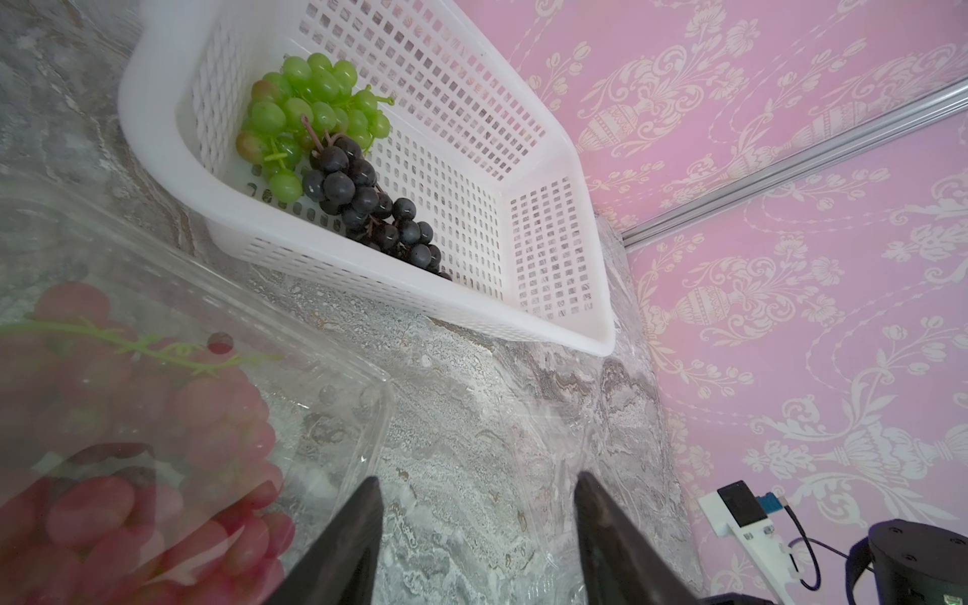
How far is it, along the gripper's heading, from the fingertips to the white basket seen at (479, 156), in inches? 14.5
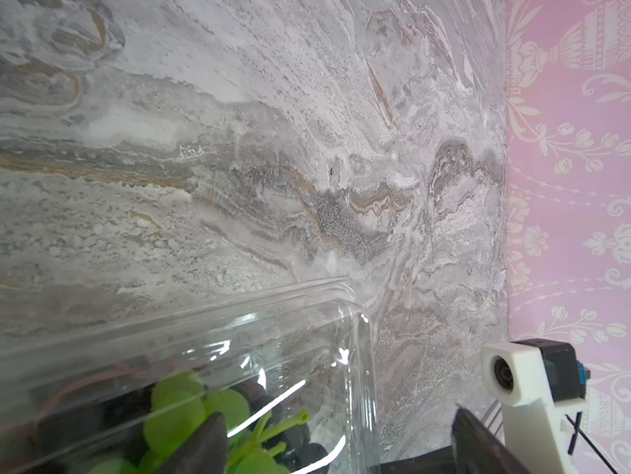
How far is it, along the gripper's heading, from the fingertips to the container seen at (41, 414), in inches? 0.6
